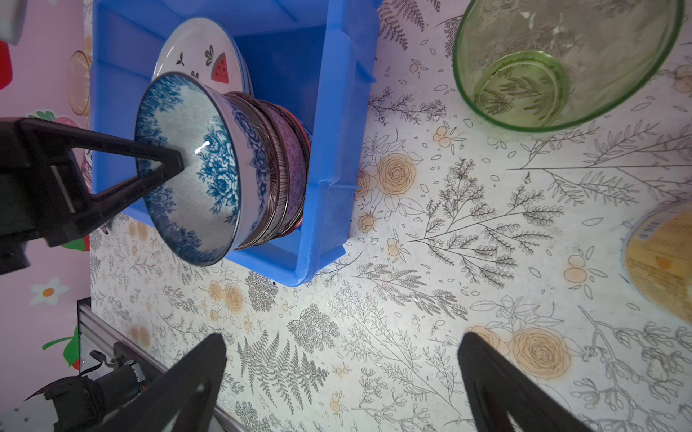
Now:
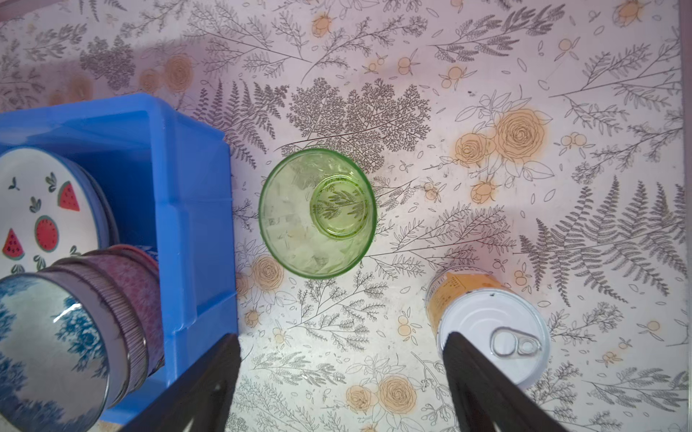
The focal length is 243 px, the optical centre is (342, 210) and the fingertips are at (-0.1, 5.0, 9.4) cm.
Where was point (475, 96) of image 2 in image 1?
out of view
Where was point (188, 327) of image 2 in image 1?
[330, 185]
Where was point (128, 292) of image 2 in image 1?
[281, 132]
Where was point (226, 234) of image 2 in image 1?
[361, 122]
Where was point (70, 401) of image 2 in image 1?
[208, 236]
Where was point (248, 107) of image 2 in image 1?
out of view
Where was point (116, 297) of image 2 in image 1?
[271, 130]
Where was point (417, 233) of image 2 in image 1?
[640, 142]
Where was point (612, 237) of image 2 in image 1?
out of view
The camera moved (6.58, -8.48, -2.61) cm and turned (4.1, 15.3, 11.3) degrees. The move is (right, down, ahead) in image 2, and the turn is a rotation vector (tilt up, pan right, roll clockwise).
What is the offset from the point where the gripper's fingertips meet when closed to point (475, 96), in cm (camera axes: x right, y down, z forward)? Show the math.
Same point in image 1: out of view, so can't triangulate
Estimated depth ≈ 22.5 cm
Right of the camera ≈ 12.3 cm
Down from the camera ≈ -9.9 cm
From the fingertips = (right, down, depth) - fingertips = (12.3, -9.9, 22.5) - (-0.1, 5.0, 9.4) = (12.4, -14.9, 13.1) cm
Between the fingers? no
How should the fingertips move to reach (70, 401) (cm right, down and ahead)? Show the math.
Same point in image 1: (208, 236)
Lens distortion: small, but non-square pixels can throw off triangulation
Estimated depth ≈ 19.4 cm
Right of the camera ≈ -21.7 cm
Down from the camera ≈ 14.3 cm
From the fingertips = (right, down, depth) - fingertips = (-21.7, 14.3, 19.4) - (-0.1, 5.0, 9.4) = (-21.6, 9.3, 10.0) cm
Between the fingers? no
